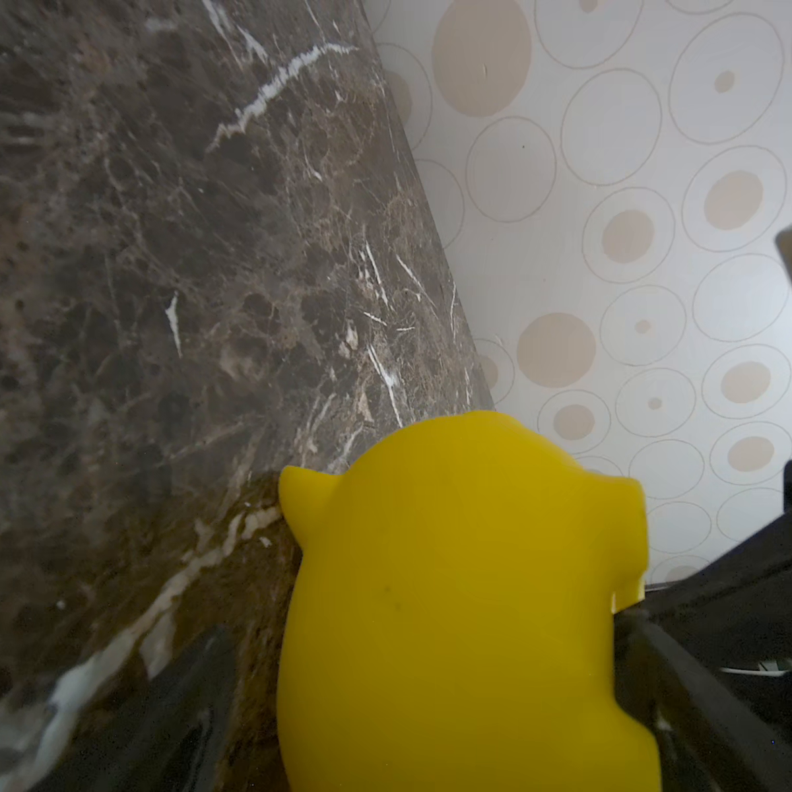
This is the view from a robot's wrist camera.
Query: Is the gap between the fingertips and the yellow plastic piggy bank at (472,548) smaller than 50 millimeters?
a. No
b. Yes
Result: b. Yes
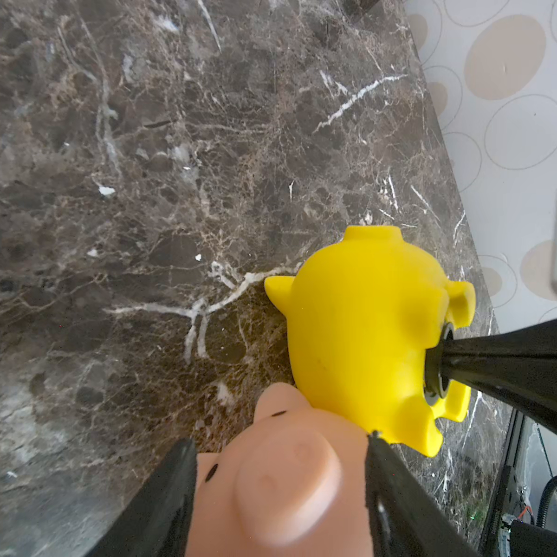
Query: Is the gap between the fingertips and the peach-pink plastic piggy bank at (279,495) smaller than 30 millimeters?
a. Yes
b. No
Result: a. Yes
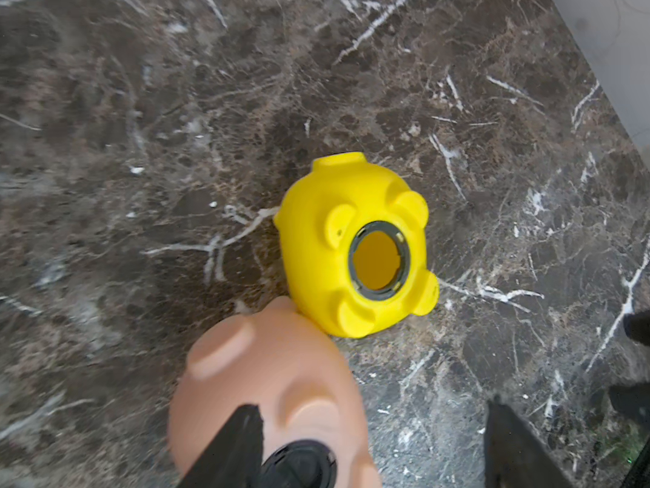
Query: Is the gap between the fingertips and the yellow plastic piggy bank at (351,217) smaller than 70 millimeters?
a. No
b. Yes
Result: a. No
